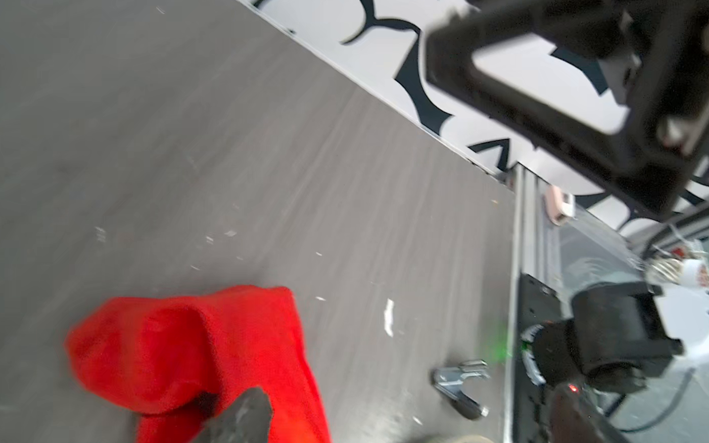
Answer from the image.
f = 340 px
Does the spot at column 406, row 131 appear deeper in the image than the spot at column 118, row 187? Yes
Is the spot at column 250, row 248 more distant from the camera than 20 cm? Yes
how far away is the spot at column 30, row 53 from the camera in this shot Approximately 34.3 cm
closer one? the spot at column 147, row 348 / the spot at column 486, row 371 The spot at column 147, row 348
